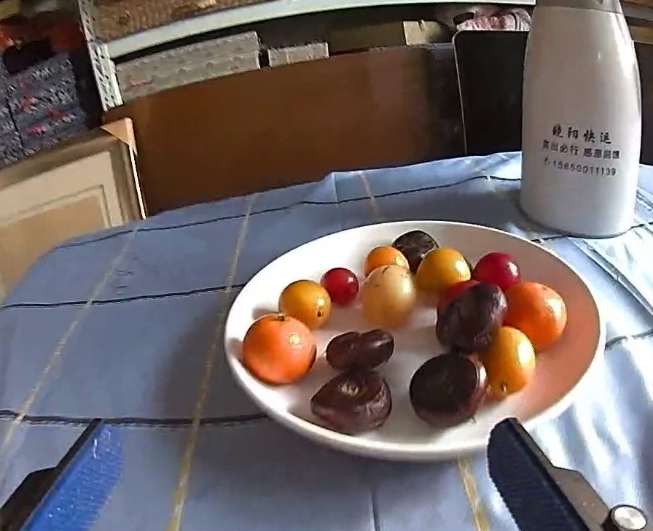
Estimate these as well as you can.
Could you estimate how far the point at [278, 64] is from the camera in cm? about 111 centimetres
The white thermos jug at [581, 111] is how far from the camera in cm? about 37 centimetres
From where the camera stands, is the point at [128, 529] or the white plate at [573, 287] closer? the point at [128, 529]
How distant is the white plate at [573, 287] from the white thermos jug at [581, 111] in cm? about 19 centimetres
